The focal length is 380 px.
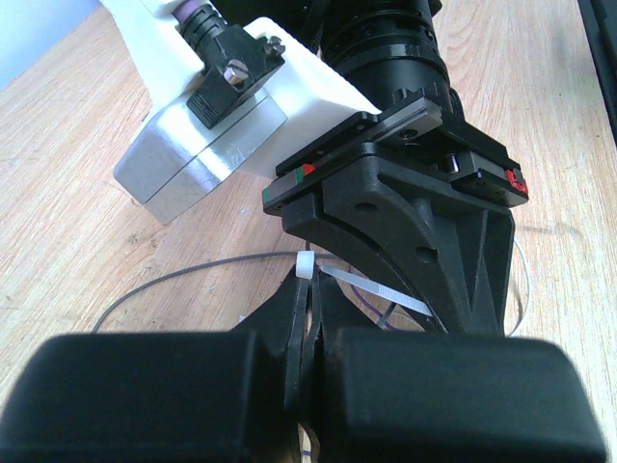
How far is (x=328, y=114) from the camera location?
0.120 meters

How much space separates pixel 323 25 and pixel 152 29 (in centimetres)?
10.0

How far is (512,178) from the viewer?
6.34 inches

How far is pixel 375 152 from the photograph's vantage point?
4.65 inches

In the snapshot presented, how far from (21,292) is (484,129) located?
1.288 ft

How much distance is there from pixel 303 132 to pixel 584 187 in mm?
234

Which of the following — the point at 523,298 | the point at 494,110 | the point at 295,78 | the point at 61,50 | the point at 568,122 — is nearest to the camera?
the point at 295,78

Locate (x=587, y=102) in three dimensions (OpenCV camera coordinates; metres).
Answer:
(0.229, -0.107, 0.307)

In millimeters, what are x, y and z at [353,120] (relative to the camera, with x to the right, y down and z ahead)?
(14, -37, 122)

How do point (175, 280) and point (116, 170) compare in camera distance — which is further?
point (175, 280)

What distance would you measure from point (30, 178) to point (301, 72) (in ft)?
1.281

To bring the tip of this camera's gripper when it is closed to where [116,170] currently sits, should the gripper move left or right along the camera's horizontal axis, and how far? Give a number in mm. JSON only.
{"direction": "left", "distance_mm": 50}

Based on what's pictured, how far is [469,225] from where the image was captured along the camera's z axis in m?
0.163

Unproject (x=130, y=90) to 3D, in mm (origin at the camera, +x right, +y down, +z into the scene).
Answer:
(-215, -172, 452)

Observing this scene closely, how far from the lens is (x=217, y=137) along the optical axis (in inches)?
3.74

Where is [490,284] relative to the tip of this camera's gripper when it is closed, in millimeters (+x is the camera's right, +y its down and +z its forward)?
(90, 6, 24)

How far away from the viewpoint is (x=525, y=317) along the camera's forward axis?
8.44 inches

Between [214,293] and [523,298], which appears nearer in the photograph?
[523,298]

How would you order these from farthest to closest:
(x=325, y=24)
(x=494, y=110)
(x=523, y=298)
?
(x=494, y=110) > (x=523, y=298) > (x=325, y=24)

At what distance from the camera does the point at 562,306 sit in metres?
0.215

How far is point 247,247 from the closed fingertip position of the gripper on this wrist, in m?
0.136

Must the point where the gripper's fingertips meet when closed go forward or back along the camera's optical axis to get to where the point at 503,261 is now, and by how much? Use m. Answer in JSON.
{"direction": "forward", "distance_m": 0.021}

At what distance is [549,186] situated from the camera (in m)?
0.265

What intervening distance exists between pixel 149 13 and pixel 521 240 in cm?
24.2

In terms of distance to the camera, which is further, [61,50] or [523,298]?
[61,50]

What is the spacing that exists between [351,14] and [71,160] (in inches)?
13.53

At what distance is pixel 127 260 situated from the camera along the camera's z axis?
292 millimetres
